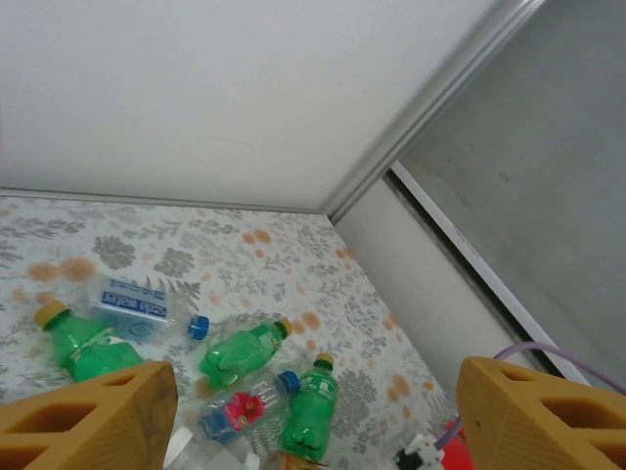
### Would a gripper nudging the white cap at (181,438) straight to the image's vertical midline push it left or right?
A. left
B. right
B

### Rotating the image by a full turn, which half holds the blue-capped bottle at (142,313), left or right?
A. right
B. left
B

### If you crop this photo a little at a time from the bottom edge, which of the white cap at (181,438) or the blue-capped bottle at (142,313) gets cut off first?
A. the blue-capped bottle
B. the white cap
B

